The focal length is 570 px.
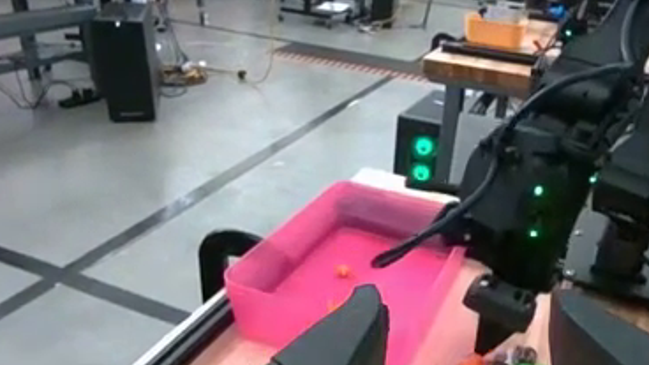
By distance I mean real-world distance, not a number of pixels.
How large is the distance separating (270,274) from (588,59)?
0.382 metres

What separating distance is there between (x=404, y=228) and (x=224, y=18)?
567.9 cm

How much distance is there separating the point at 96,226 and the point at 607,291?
2247mm

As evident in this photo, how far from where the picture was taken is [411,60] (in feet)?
16.400

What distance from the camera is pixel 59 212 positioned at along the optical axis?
2.596 metres

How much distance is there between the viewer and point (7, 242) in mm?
2370

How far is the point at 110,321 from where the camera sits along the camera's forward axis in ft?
6.301

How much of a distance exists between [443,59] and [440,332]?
129.2 cm

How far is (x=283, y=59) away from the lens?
498.1 cm

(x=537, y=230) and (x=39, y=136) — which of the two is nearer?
(x=537, y=230)

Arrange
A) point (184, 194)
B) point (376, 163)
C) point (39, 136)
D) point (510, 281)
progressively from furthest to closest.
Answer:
point (39, 136) → point (376, 163) → point (184, 194) → point (510, 281)

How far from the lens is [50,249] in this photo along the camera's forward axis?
2330 mm

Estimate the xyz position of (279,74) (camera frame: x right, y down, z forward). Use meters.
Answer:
(-0.316, -0.814, 4.541)

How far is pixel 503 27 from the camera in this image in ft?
6.267

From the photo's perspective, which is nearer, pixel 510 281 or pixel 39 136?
pixel 510 281

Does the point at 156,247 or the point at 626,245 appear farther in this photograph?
the point at 156,247

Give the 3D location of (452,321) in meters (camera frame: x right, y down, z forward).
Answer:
(0.136, 0.148, 0.586)

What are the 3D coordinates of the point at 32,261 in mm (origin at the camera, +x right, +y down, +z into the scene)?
(-1039, 294, 2251)

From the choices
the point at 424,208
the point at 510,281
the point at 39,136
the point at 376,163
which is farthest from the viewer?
the point at 39,136

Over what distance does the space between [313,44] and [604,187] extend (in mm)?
5017

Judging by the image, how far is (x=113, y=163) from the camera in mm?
3067

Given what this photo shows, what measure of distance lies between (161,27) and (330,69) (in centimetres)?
136.4

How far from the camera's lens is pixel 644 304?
596 mm
